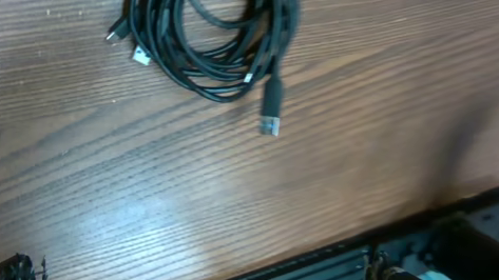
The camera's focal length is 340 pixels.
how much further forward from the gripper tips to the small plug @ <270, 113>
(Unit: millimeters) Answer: 160 mm along the approach axis.
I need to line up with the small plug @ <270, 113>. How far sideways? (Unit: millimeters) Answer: 47 mm right, more or less.
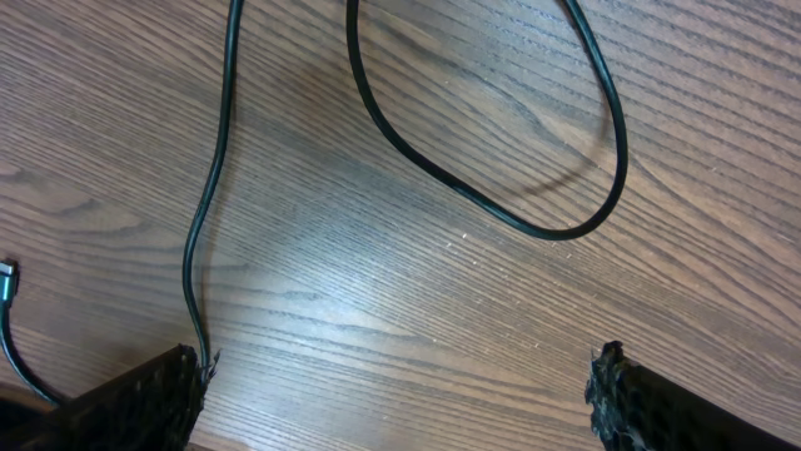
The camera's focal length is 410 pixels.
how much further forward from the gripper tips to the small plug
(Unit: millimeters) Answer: 146 mm along the approach axis.
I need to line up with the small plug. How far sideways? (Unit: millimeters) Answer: 249 mm left, more or less.
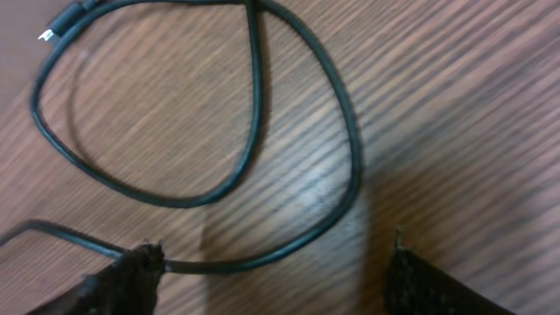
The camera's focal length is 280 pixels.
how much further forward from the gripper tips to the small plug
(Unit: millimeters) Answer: 106 mm along the approach axis.
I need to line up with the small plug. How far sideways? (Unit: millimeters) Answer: 130 mm left, more or less.
